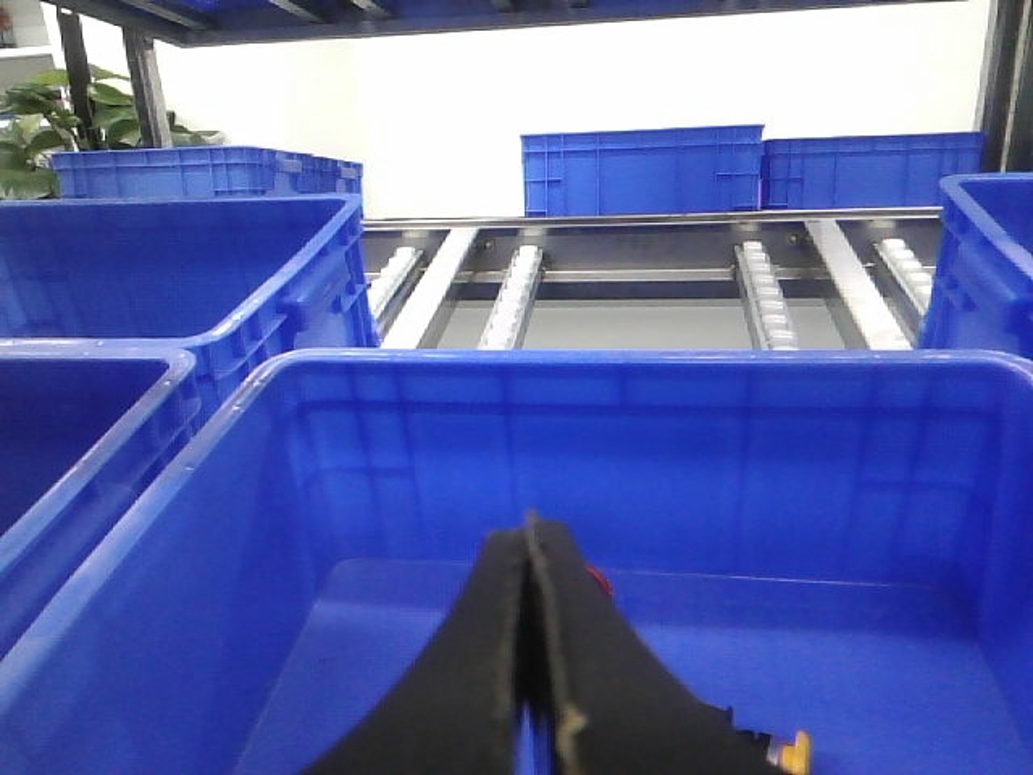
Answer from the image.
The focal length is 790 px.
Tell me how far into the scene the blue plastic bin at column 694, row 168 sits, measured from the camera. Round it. Estimated at 56 inches.
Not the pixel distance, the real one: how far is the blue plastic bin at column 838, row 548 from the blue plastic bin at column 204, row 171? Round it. Straight line: 56 inches.
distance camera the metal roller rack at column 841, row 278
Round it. Approximately 36 inches.
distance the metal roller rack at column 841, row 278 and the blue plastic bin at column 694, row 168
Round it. 23 inches or so.
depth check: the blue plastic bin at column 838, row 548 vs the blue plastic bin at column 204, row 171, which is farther The blue plastic bin at column 204, row 171 is farther.
